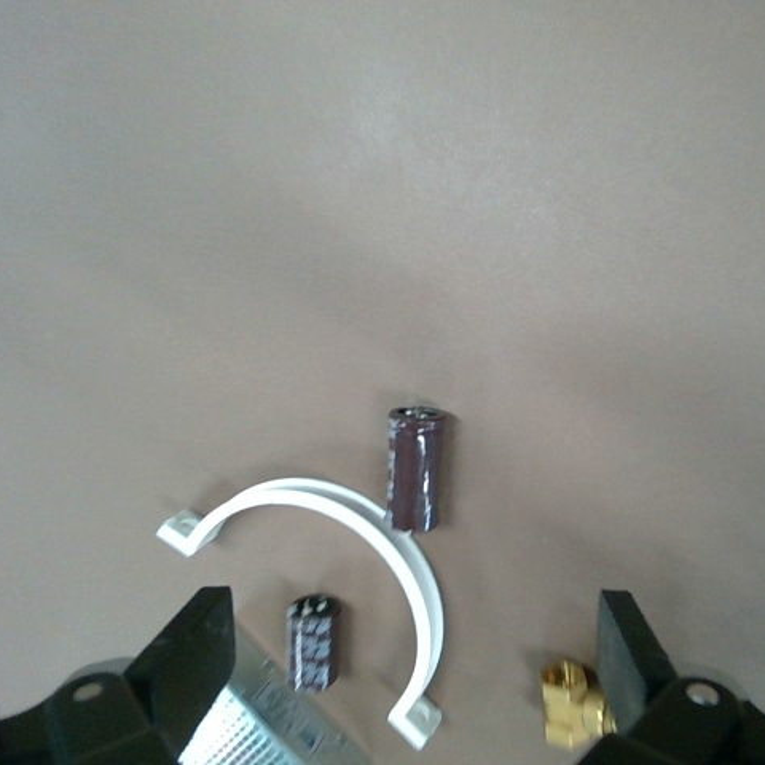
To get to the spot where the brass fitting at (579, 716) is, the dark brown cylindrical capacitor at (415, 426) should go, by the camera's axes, 8.4 cm right, 15.1 cm down and 0.6 cm forward.
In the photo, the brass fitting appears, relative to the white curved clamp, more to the right.
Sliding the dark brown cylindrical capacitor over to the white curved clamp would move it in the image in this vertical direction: down.
